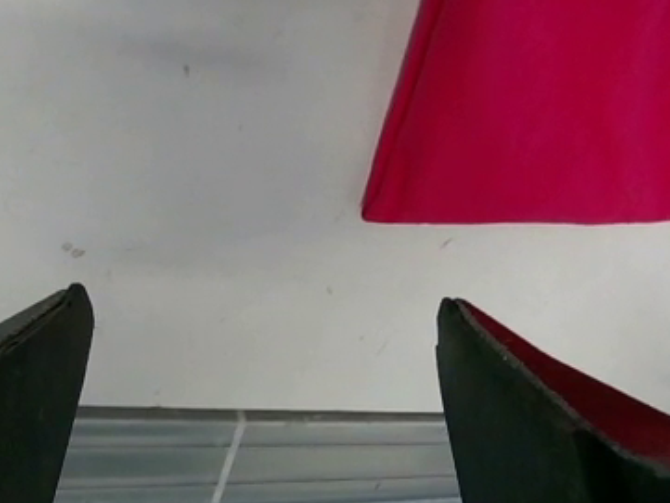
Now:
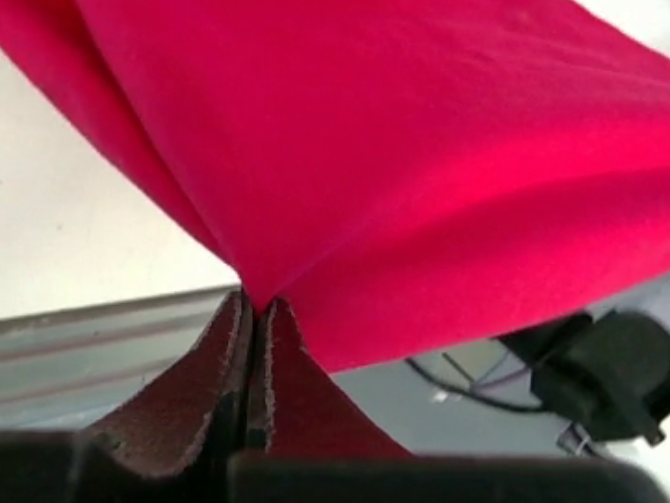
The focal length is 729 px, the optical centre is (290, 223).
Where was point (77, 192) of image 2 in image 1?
[389, 310]
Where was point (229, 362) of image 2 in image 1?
on the gripper
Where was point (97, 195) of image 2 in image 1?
[404, 316]
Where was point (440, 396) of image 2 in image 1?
out of view
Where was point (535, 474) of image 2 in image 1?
on the gripper
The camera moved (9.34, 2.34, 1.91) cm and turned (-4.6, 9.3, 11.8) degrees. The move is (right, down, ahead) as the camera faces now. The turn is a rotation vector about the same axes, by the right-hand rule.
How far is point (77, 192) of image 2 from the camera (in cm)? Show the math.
Same point in image 1: (389, 310)
Lens distortion: small
Corrected for the turn = (389, 310) rotated by (4.6, -9.3, -11.8) degrees = (280, 241)
Shift in x = 280 - 77 = 203 px
Pixels from centre = 280 - 290 = -10 px
Depth = (focal length * move right - pixels from centre * move ahead) / shift = (729 * 9.34 - (-10) * 1.91) / 203 = (6808.86 - (-19.1)) / 203 = 6827.96 / 203 = 33.6 cm
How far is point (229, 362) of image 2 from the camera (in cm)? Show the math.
Same point in image 1: it moves with the camera, so can't triangulate
Depth ~ 10.4 cm
